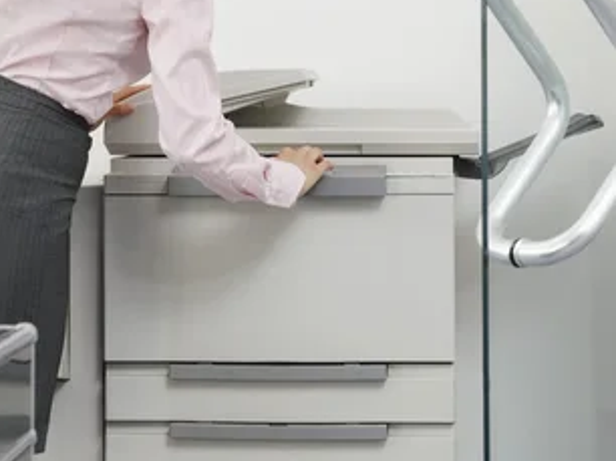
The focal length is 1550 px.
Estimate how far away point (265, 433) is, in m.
2.082
